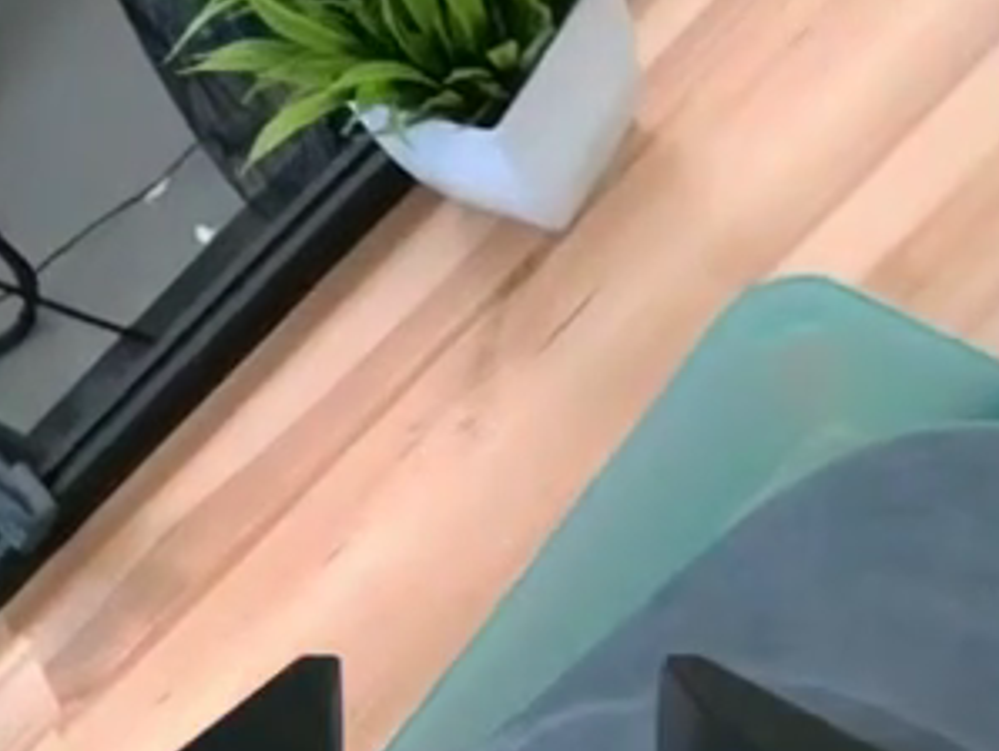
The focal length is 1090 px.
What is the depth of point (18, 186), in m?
1.884
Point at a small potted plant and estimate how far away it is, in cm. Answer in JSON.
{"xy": [440, 25], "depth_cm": 28.9}
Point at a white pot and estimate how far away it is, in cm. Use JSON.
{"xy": [521, 165], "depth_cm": 32.8}
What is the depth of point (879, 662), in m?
0.210
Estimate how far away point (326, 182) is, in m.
0.406
